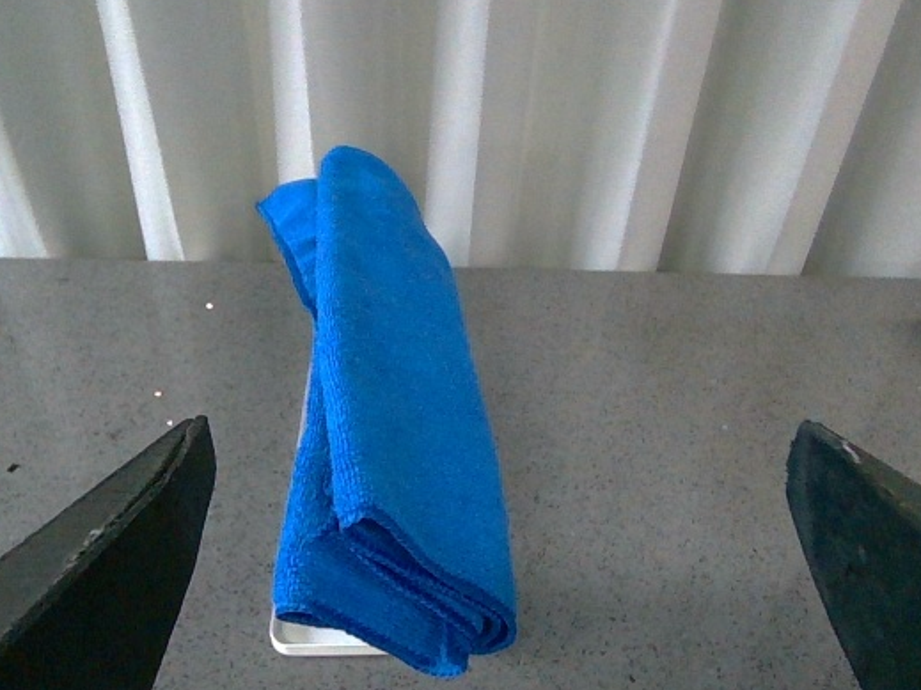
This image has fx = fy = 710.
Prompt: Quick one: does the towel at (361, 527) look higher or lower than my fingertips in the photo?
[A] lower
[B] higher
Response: [A] lower

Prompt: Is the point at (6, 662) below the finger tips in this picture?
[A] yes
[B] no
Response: [A] yes

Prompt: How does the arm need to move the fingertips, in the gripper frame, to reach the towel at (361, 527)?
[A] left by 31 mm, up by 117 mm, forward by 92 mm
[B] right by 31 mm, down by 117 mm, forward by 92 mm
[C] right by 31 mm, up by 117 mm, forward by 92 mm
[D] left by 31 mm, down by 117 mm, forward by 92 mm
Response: [D] left by 31 mm, down by 117 mm, forward by 92 mm

